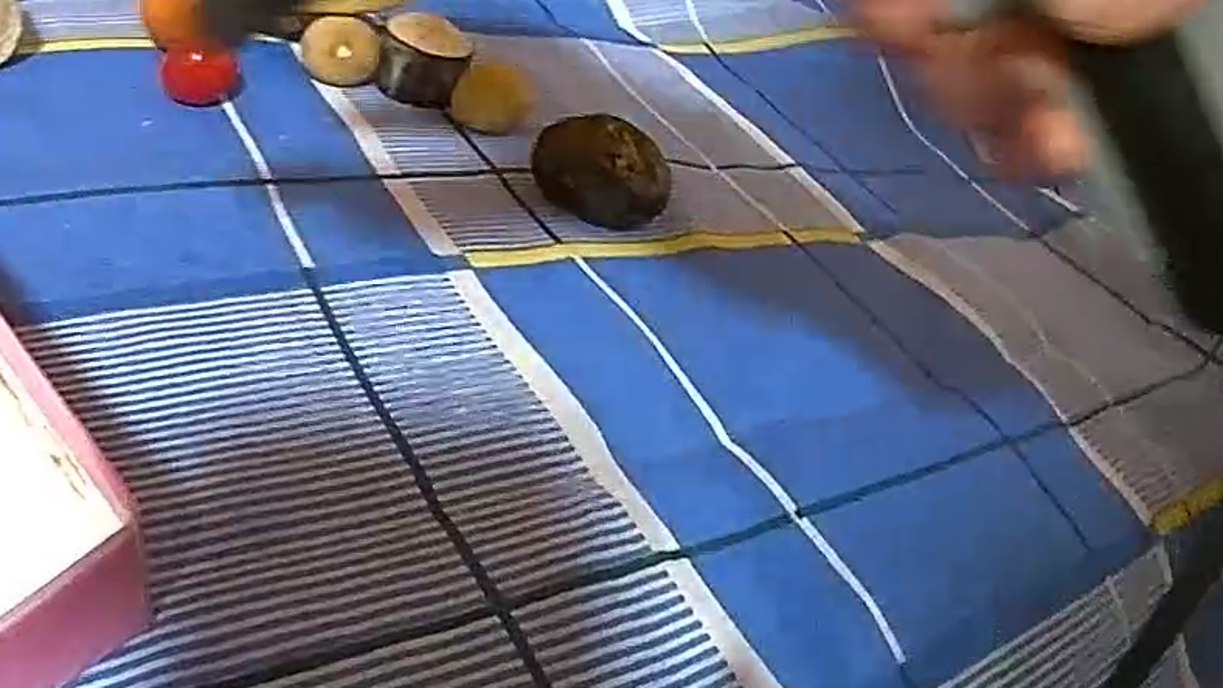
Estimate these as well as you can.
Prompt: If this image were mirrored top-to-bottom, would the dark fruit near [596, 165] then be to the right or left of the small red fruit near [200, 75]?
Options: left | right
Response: right

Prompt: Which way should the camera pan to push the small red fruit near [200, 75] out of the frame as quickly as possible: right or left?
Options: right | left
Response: right

